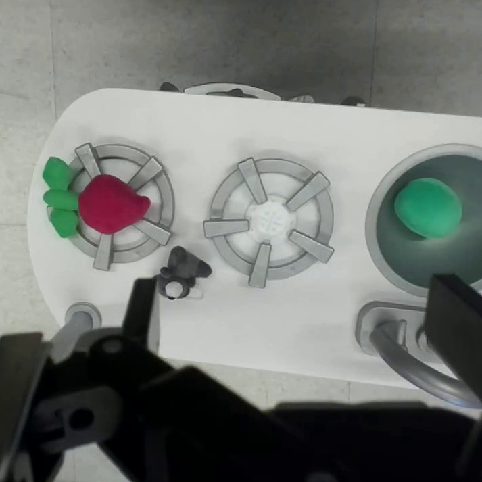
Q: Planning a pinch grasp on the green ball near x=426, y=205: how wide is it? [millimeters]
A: 70 millimeters.
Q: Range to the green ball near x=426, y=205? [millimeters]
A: 540 millimeters.
